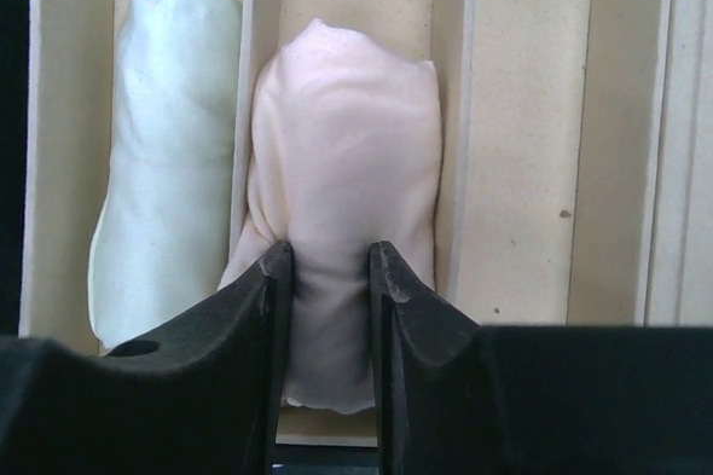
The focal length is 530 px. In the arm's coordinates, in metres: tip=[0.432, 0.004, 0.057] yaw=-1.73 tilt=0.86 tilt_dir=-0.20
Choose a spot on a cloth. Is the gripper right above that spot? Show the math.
Cloth: at (347, 115)
Spot straight below the gripper: (329, 252)
Gap right in the image ~ 0.005 m
Gap up in the image ~ 0.038 m
Image right, in the arm's axes = (cos(yaw), sin(yaw)) = (cos(-1.73), sin(-1.73)) = (-0.159, -0.987)
Image up, in the arm's axes = (-sin(yaw), cos(yaw)) = (0.987, -0.159)
Move = gap right * image right + gap up * image up = 0.005 * (-0.159, -0.987) + 0.038 * (0.987, -0.159) = (0.037, -0.011) m
Target = tip + move = (0.432, 0.004) + (0.037, -0.011) = (0.469, -0.007) m
Distance to move = sqrt(0.037**2 + (-0.011)**2) = 0.039 m
Lined up (within 0.02 m)? 0.039 >= 0.02, so no
